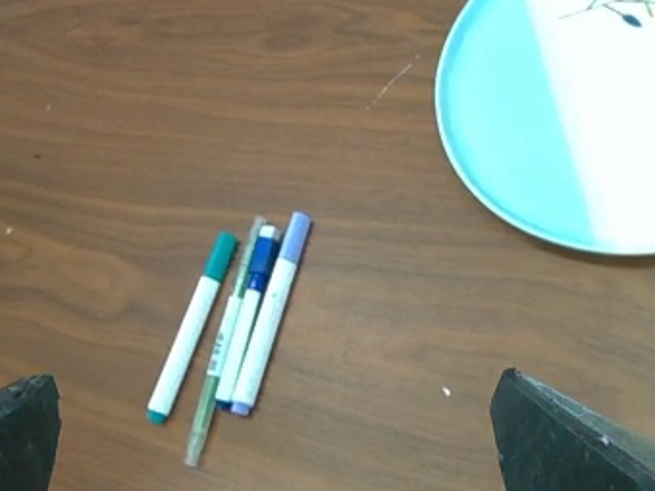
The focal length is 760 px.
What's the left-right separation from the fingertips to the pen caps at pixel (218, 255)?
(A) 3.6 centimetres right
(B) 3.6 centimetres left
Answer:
(B) 3.6 centimetres left
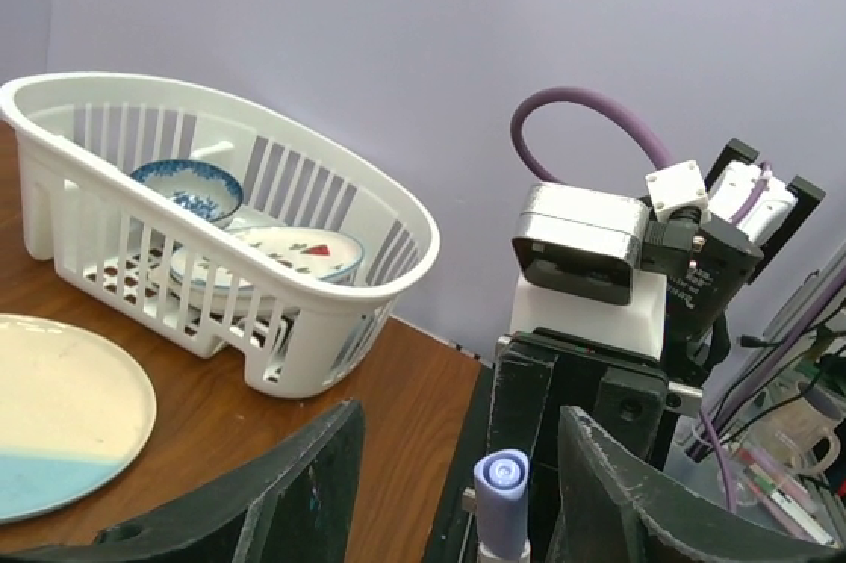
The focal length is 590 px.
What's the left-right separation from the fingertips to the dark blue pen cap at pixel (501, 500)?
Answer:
1.0 centimetres right.
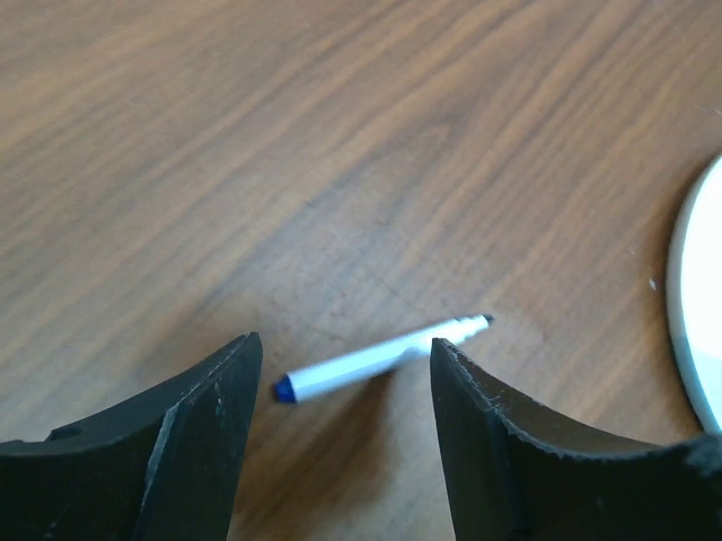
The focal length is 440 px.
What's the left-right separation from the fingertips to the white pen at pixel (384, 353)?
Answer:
1.4 centimetres right.
